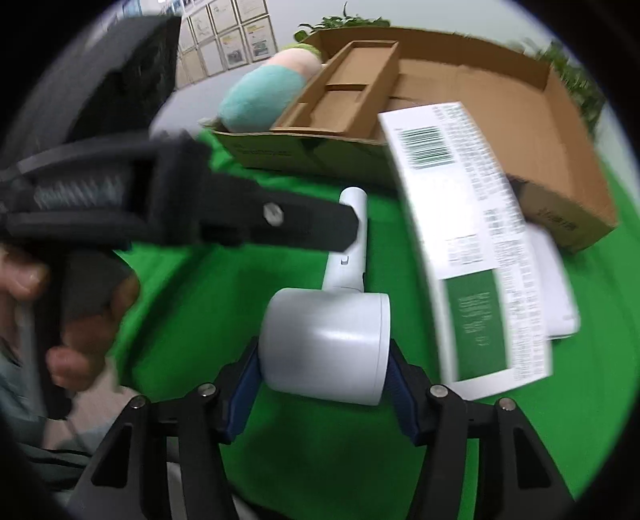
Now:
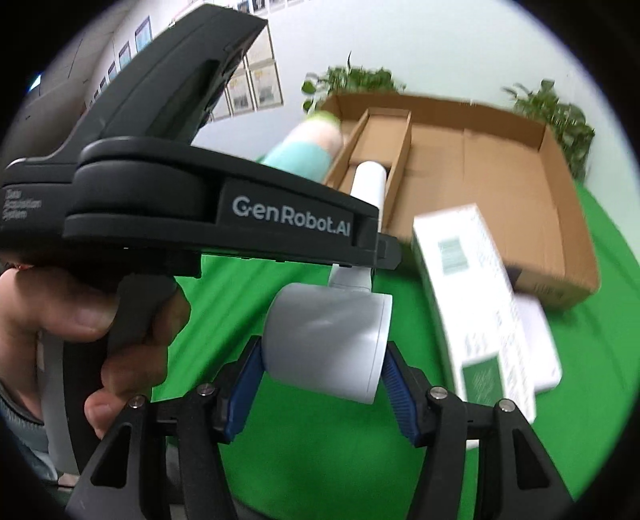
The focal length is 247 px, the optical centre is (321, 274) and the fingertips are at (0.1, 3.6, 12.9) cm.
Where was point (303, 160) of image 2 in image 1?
[269, 82]
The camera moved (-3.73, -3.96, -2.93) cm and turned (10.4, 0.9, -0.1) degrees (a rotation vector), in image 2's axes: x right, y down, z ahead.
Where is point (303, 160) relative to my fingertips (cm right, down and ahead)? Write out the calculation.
Match in image 1: (269, 82)
Lens distortion: too large to triangulate
Estimated depth ~ 28.3 cm
Right of the camera ~ -2.3 cm
Down from the camera ~ -14.2 cm
From the fingertips = (right, down, depth) - fingertips = (-2.3, -14.2, 28.3) - (0.1, 3.6, 12.9) = (-2.4, -17.8, 15.4) cm
Between the fingers? no
